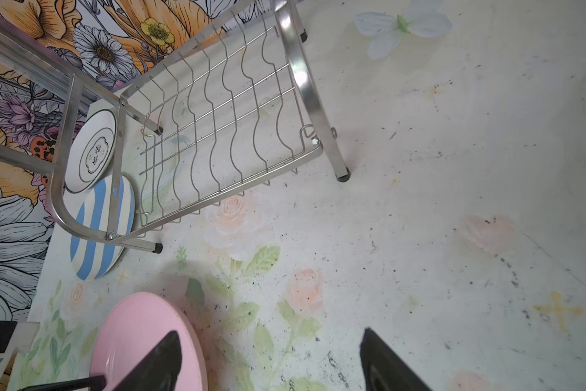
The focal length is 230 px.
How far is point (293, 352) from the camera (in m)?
0.248
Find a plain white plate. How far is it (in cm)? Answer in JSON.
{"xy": [91, 150], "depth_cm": 55.1}
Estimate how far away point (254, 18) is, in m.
0.422
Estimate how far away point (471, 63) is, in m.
0.244
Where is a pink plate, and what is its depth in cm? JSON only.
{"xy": [144, 317], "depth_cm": 29.9}
